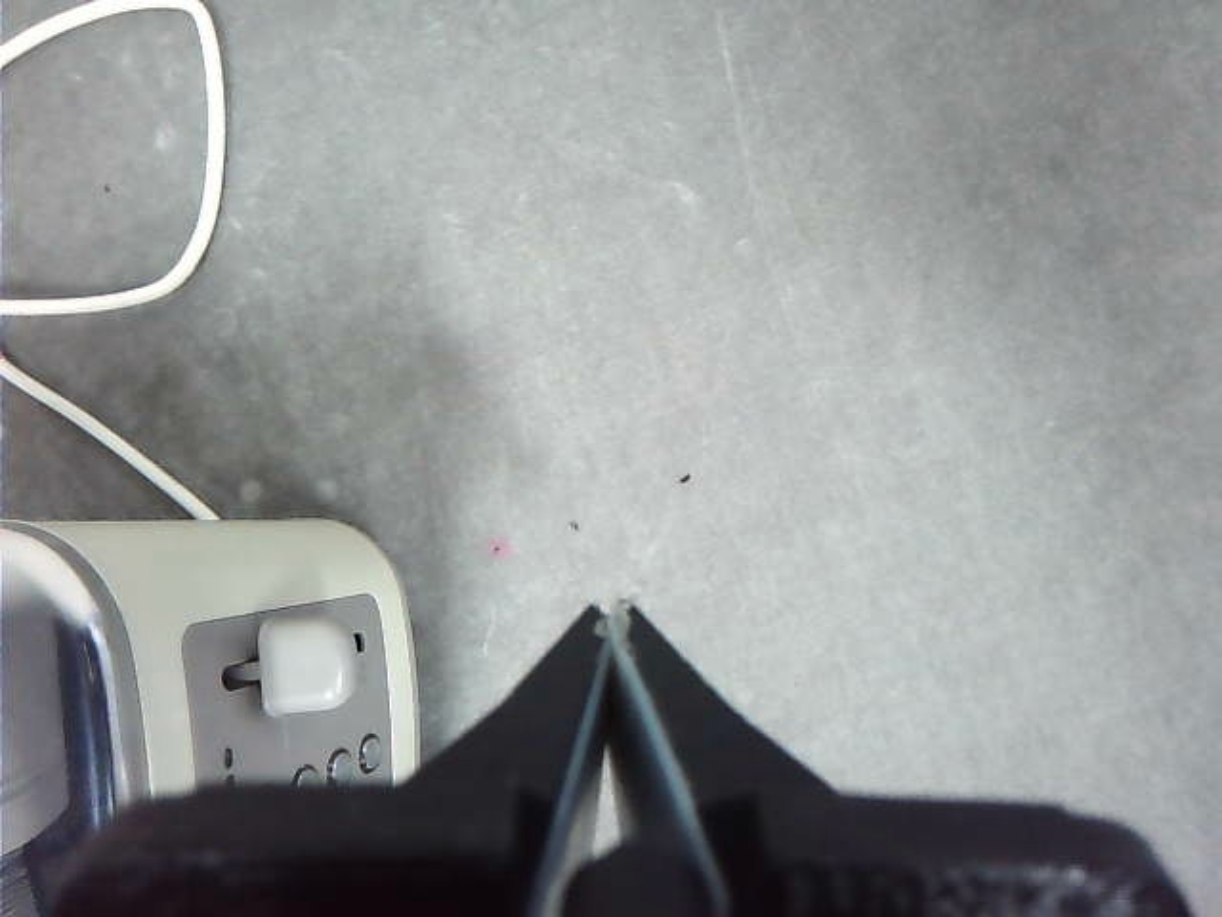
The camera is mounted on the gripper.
Q: will need to grip the pale lever, how wide is it
Roughly is fine.
A: Around 1 in
Q: Range to the pale lever? Roughly is fine.
A: Around 10 in
